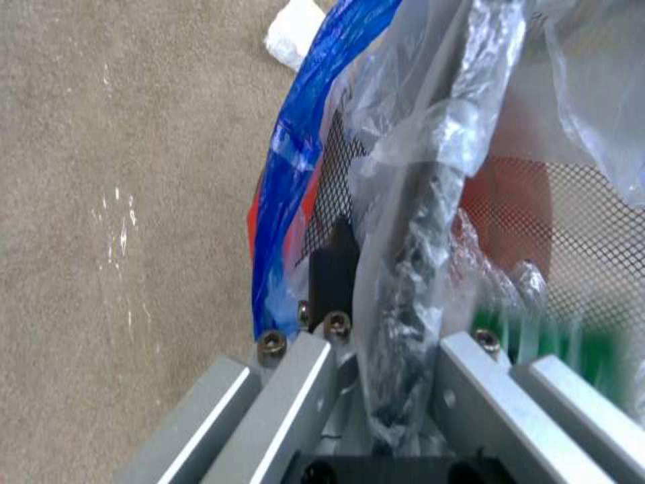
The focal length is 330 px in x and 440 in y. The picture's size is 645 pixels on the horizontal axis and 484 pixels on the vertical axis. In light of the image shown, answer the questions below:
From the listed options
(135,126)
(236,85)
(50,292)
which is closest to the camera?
(50,292)

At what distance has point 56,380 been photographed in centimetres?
30.9

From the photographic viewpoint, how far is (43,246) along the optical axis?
311mm

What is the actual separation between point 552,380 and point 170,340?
36.1 cm

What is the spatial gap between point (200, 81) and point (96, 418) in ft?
0.96

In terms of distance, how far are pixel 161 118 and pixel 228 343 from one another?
0.21 meters

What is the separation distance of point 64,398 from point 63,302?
0.223 ft

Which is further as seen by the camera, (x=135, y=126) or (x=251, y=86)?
(x=251, y=86)

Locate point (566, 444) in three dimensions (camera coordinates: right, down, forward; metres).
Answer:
(0.047, 0.029, 0.062)

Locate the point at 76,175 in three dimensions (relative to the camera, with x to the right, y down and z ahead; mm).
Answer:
(-246, -50, 328)

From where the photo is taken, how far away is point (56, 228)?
1.039 ft

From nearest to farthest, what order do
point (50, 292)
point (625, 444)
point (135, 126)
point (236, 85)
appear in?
point (625, 444)
point (50, 292)
point (135, 126)
point (236, 85)

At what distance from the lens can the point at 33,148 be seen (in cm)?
31.3

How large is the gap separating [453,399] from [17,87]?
1.375 ft

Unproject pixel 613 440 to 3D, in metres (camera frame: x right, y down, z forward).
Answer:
(0.057, 0.029, 0.064)

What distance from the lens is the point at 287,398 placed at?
0.07m

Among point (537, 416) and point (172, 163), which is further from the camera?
point (172, 163)

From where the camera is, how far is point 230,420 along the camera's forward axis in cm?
7.8

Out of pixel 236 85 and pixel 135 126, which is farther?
pixel 236 85

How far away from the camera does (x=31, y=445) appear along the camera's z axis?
0.30 m

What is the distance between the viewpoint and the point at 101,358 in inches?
12.85

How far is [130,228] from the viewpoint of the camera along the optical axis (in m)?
0.35

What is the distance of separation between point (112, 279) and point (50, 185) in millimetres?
88
